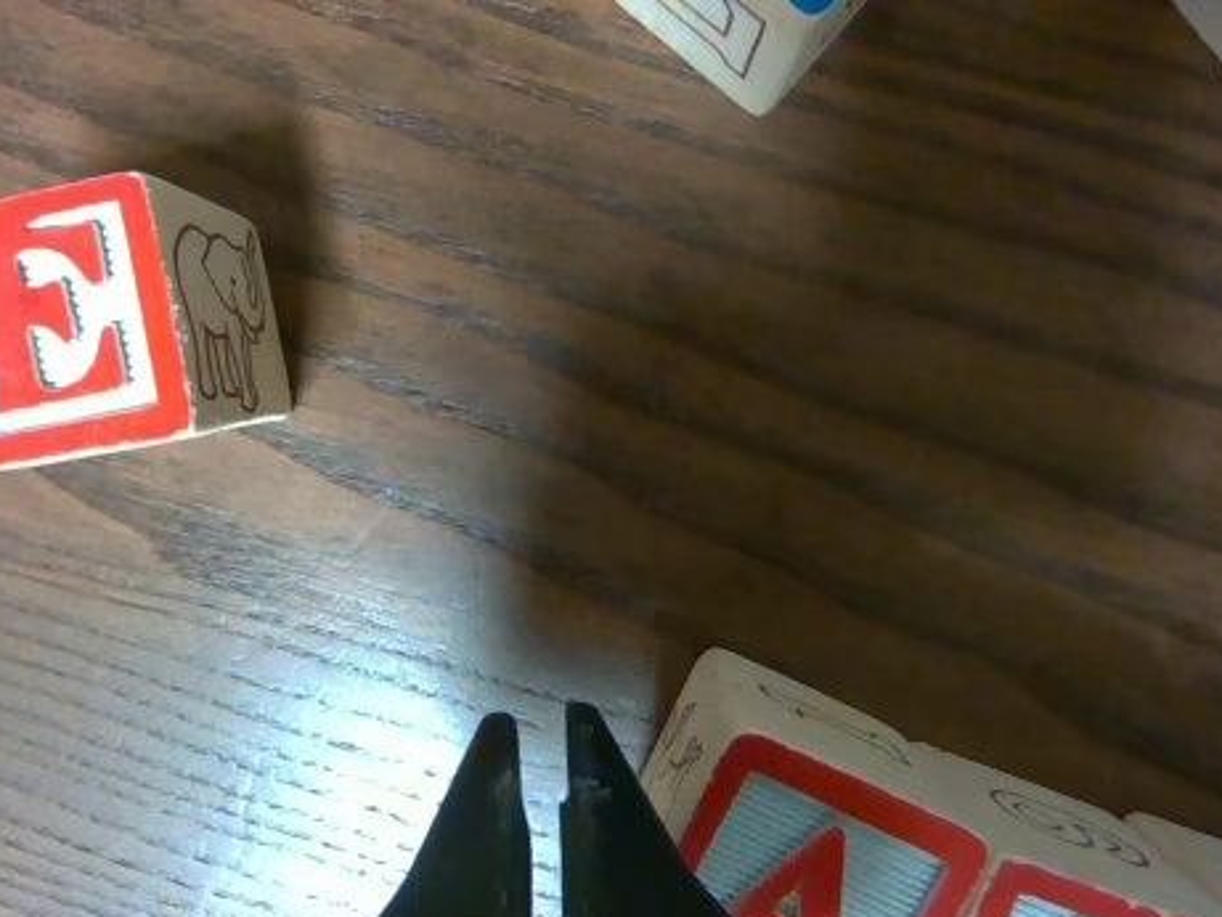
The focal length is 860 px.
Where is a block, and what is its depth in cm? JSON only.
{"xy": [88, 282], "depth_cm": 9.3}
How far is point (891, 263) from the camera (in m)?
0.113
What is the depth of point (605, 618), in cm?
12.0
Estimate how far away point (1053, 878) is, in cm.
8.7
